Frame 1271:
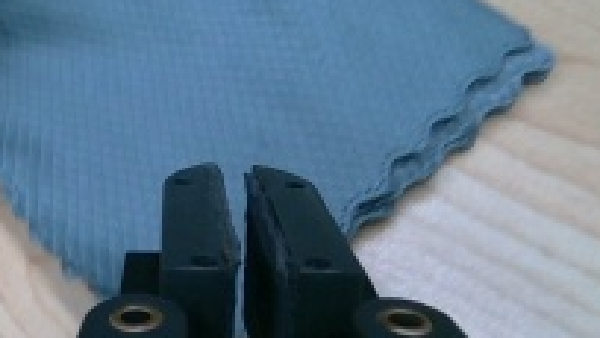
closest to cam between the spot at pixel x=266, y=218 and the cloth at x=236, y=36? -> The spot at pixel x=266, y=218.
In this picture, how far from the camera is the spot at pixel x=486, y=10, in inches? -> About 6.9 in.
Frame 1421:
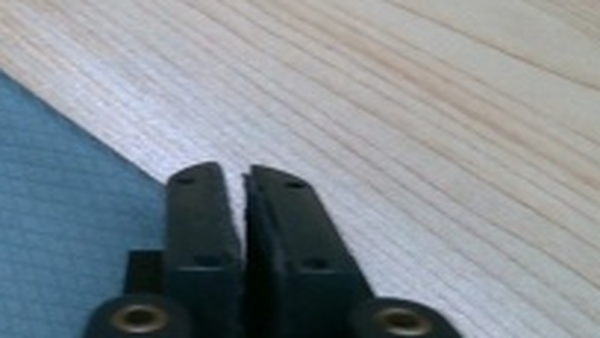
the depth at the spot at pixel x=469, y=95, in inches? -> About 5.5 in.
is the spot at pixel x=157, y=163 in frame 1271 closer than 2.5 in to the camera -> No.
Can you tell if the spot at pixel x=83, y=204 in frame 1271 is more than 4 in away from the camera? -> Yes.
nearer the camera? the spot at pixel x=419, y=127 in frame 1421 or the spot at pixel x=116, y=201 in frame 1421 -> The spot at pixel x=116, y=201 in frame 1421.
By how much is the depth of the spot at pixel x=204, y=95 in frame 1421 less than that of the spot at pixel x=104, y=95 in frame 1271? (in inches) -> 1.3 in.
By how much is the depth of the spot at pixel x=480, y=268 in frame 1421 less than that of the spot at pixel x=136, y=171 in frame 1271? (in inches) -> 0.9 in.
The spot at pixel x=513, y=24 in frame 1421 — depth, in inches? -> About 6.0 in.
